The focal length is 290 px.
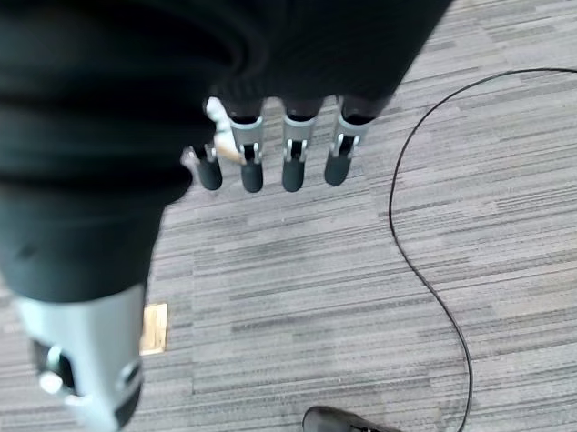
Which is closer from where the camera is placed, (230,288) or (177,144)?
(177,144)

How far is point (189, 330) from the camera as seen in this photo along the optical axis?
58.9 centimetres

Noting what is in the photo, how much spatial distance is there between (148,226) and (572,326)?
72.5 centimetres

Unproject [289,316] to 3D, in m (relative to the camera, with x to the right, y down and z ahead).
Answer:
(0.003, 0.205, 0.580)

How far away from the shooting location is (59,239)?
57mm

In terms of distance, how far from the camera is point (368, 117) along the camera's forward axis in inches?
4.37

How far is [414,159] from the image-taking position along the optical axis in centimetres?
69.4

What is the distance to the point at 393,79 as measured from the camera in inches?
3.37

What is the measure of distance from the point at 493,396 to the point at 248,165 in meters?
0.607

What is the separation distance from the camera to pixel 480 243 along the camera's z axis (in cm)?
59.9

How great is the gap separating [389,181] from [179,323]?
562 mm

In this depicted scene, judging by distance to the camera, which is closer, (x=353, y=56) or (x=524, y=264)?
(x=353, y=56)

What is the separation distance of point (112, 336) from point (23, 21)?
6.3 cm

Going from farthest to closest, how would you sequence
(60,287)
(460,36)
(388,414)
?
(460,36)
(388,414)
(60,287)

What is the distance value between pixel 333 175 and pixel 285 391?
50.9cm

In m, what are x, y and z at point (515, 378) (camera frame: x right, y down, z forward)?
(0.398, 0.286, 0.507)

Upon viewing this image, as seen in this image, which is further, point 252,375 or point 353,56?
point 252,375

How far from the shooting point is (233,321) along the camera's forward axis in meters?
0.587

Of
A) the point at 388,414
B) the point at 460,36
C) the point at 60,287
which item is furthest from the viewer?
the point at 460,36

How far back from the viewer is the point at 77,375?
0.062 m

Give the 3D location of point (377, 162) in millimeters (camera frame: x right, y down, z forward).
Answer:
(209, -126, 700)

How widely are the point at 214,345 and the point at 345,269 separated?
0.314m

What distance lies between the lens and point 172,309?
61.0cm
